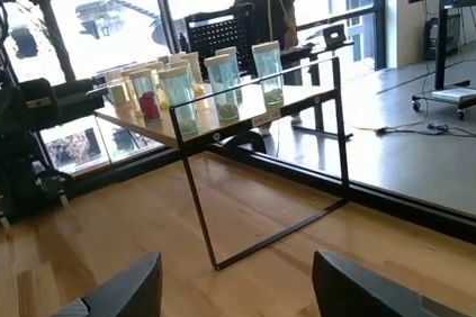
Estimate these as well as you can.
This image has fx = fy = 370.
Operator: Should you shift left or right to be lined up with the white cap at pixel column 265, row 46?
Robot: I'm going with right.
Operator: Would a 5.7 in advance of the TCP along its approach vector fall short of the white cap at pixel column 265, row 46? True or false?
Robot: true
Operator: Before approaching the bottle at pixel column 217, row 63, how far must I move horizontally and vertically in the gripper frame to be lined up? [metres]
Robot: It's 0.002 m to the left and 0.058 m up.
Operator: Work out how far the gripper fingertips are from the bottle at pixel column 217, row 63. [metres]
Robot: My estimate: 0.310 m.
